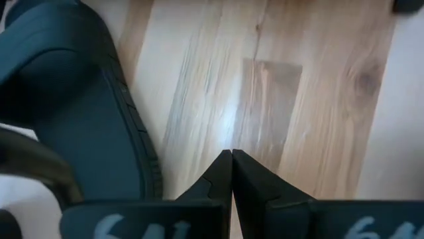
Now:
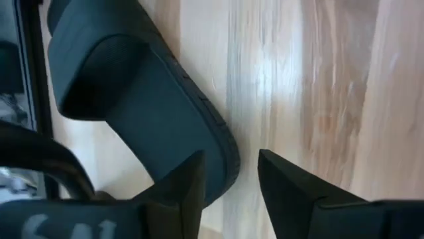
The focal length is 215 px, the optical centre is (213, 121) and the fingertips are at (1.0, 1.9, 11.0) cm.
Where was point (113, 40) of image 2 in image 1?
[63, 53]
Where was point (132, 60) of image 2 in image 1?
[79, 76]
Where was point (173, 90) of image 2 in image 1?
[113, 114]
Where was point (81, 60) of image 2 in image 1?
[21, 62]
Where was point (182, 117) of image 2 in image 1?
[114, 143]
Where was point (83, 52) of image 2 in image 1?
[26, 54]
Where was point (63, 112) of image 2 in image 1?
out of view
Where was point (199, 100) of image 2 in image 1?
[136, 130]
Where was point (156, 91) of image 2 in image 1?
[96, 111]
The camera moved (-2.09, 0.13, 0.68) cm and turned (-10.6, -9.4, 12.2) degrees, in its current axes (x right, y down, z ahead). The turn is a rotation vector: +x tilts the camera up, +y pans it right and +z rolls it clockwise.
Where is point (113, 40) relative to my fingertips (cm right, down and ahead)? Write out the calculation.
In image 1: (63, 53)
Lens distortion: small
Without the rotation = (63, 53) rotated by (10.6, 9.4, -12.2) degrees = (89, 45)
Parallax in x = 89 − 113 = -24 px
Pixels from centre = 89 − 213 = -124 px
Depth = (focal length × move right − pixels from centre × move ahead) ÷ parallax = (215 × (-2.09) − (-124) × 0.68) ÷ (-24) = (-449.35 − (-84.32)) ÷ (-24) = -365.03 ÷ (-24) = 15.2 cm
Right of the camera = (x − centre x) × depth ÷ focal length = (113 − 213) × 15.2 ÷ 215 = -7.1 cm
Down from the camera = (y − centre y) × depth ÷ focal length = (40 − 121) × 15.2 ÷ 215 = -5.7 cm
Offset = (right, down, depth) − fingertips = (-7.1, -5.7, 15.2) − (1.0, 1.9, 11.0) = (-8.1, -7.6, 4.2) cm
Between the fingers? no
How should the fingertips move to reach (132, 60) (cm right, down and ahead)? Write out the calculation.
In image 1: (79, 76)
Lens distortion: small
Without the rotation = (79, 76) rotated by (10.6, 9.4, -12.2) degrees = (109, 64)
Parallax in x = 109 − 132 = -23 px
Pixels from centre = 109 − 213 = -104 px
Depth = (focal length × move right − pixels from centre × move ahead) ÷ parallax = (215 × (-2.09) − (-104) × 0.68) ÷ (-23) = (-449.35 − (-70.72)) ÷ (-23) = -378.63 ÷ (-23) = 16.5 cm
Right of the camera = (x − centre x) × depth ÷ focal length = (132 − 213) × 16.5 ÷ 215 = -6.2 cm
Down from the camera = (y − centre y) × depth ÷ focal length = (60 − 121) × 16.5 ÷ 215 = -4.7 cm
Offset = (right, down, depth) − fingertips = (-6.2, -4.7, 16.5) − (1.0, 1.9, 11.0) = (-7.2, -6.6, 5.5) cm
Between the fingers? no
